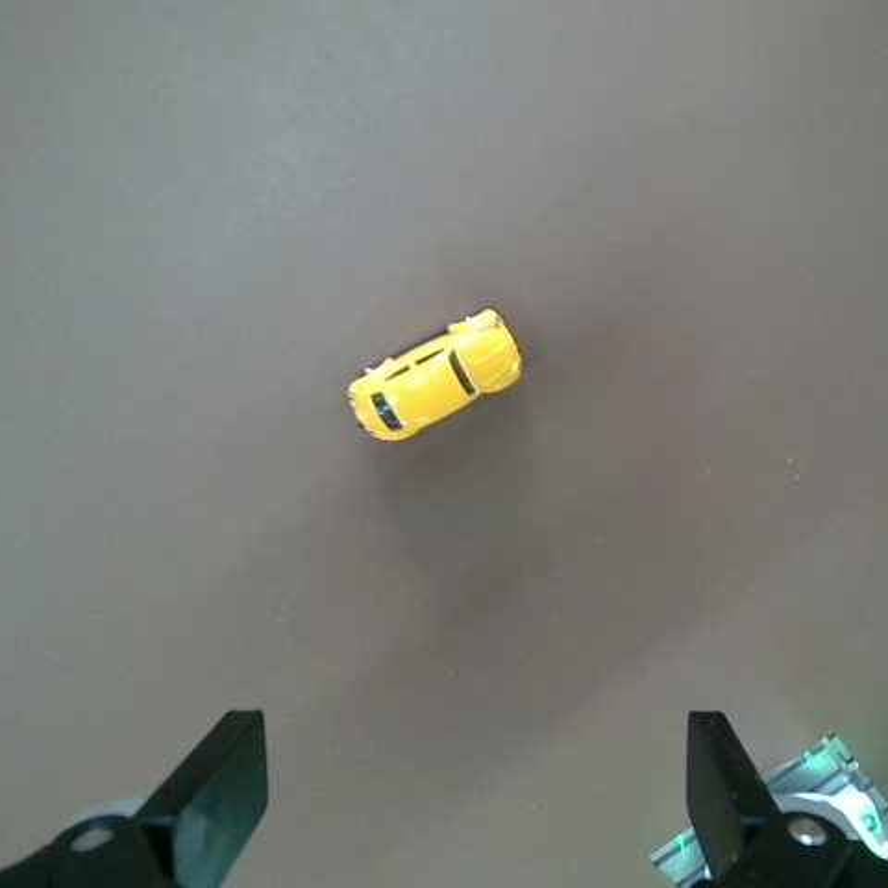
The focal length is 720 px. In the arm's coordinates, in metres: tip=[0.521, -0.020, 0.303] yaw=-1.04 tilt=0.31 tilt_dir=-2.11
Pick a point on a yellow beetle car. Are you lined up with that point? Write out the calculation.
Yellow beetle car: pixel (467, 361)
Going straight down, the gripper lands at: (433, 397)
Offset right in the picture: about 0.021 m
Offset up in the picture: about 0.019 m
Picture right, in the arm's axes = (cos(yaw), sin(yaw)) = (cos(-1.04), sin(-1.04)) = (0.506, -0.862)
Picture up, in the arm's axes = (-sin(yaw), cos(yaw)) = (0.862, 0.506)
Move = offset right * picture right + offset up * picture up = 0.021 * (0.506, -0.862) + 0.019 * (0.862, 0.506) = (0.027, -0.008) m
Goal = tip + move = (0.521, -0.020) + (0.027, -0.008) = (0.548, -0.028) m
Length of the move = sqrt(0.027^2 + (-0.008)^2) = 0.028 m
Lined up (within 0.02 m)? 0.028 >= 0.02, so no
